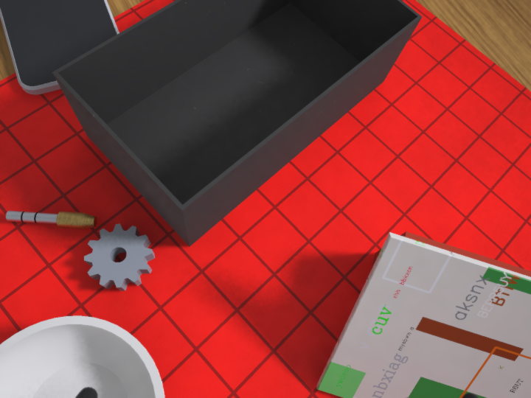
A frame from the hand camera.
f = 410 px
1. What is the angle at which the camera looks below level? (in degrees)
67
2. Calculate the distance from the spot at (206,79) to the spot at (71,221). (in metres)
0.134
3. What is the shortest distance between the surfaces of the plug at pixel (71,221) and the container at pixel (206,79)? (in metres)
0.029
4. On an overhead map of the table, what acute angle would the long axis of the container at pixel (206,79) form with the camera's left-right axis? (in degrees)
44
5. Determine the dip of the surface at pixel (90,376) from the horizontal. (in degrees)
0
